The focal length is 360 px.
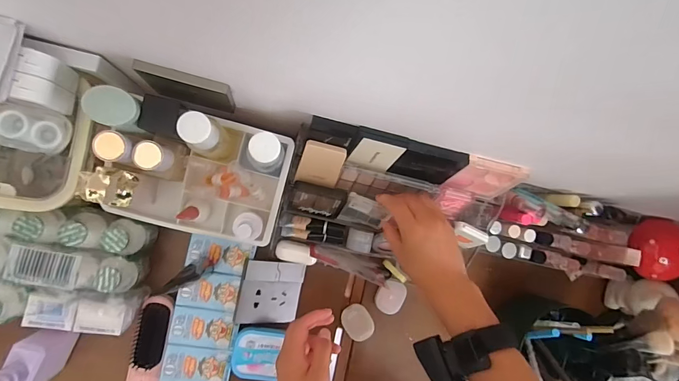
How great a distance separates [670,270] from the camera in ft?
1.80

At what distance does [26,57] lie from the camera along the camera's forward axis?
0.999 ft

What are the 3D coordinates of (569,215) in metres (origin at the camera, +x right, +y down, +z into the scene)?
(0.308, 0.034, 0.488)

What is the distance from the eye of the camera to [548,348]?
518 millimetres

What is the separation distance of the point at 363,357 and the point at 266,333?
6.24 inches

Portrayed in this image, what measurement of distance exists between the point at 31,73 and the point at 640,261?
2.608 ft

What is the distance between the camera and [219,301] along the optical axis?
0.49 m

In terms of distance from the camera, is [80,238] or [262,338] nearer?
[80,238]

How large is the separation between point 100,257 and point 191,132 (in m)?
0.23

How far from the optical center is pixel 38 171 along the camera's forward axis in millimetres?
468

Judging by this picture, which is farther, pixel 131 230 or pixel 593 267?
pixel 593 267

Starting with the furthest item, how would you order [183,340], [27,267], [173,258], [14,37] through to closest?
[173,258]
[183,340]
[27,267]
[14,37]

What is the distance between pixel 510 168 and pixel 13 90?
49.4cm

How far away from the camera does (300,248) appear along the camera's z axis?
0.51 metres

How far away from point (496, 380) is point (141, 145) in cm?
40.1

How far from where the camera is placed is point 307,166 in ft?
1.46

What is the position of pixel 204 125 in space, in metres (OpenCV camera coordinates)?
(-0.118, -0.057, 0.320)

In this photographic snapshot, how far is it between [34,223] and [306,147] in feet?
1.01

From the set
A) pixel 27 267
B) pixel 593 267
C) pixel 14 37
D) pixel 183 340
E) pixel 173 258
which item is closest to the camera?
pixel 14 37

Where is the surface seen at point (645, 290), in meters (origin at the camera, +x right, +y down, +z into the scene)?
(0.473, 0.154, 0.565)

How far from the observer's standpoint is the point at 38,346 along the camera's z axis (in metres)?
0.41

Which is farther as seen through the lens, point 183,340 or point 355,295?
point 355,295

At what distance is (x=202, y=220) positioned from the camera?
0.45 meters
